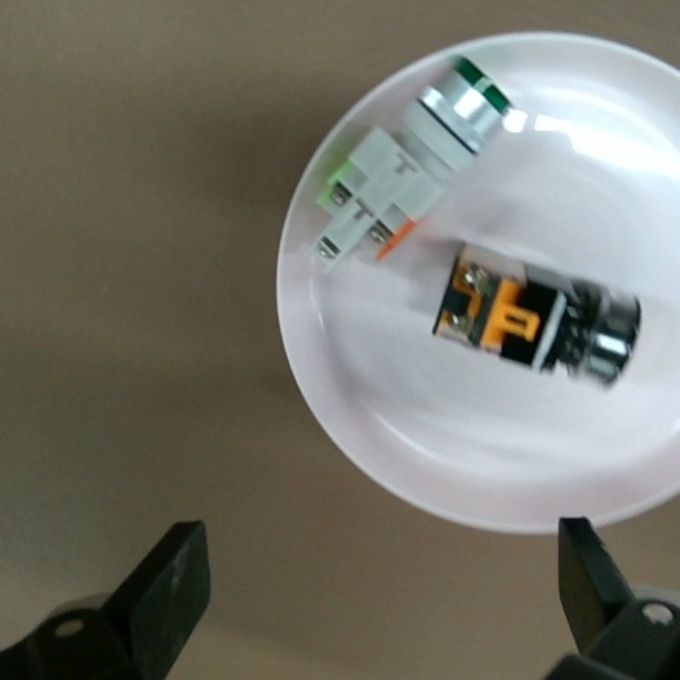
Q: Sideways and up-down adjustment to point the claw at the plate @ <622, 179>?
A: right by 83 millimeters / up by 101 millimeters
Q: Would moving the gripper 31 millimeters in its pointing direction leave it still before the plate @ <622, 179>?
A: yes
